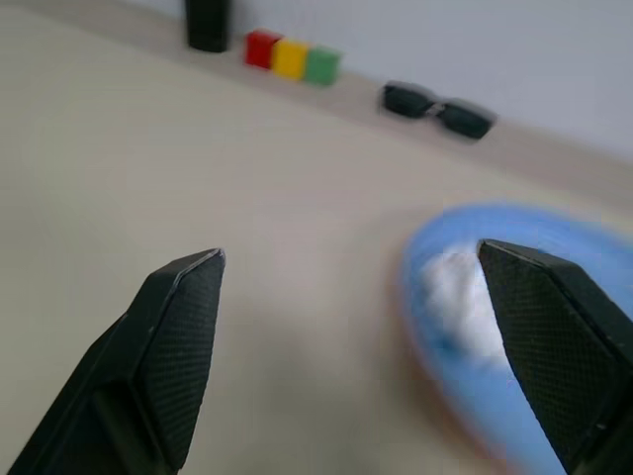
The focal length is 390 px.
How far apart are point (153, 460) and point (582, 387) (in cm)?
7.2

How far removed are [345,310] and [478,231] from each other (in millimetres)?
121

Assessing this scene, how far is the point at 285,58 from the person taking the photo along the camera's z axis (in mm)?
531

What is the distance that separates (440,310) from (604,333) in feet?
0.50

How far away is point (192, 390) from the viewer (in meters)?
0.08

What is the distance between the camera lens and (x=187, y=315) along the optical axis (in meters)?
0.07

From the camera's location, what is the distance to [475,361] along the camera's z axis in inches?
7.19

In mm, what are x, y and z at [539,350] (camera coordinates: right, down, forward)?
(44, 22, 75)

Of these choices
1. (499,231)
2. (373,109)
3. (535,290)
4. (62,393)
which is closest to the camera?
(62,393)

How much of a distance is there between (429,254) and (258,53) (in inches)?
16.95

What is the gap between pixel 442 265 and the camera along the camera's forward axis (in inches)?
9.27

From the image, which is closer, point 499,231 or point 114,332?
point 114,332

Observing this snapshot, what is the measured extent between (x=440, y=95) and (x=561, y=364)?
1.918 ft

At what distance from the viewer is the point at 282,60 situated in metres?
0.53

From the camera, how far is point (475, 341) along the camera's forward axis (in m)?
0.19

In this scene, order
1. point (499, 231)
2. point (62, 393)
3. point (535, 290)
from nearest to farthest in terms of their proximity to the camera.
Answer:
point (62, 393) → point (535, 290) → point (499, 231)

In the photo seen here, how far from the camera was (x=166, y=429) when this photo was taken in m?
0.07

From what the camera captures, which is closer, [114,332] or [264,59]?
[114,332]

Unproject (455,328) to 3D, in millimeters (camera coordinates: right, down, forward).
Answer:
(73, 46, 199)

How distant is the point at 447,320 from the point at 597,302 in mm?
142

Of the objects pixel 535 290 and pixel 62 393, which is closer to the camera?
pixel 62 393

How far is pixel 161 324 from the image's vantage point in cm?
6.4

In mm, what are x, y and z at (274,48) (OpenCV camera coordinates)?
(-52, -256, 529)
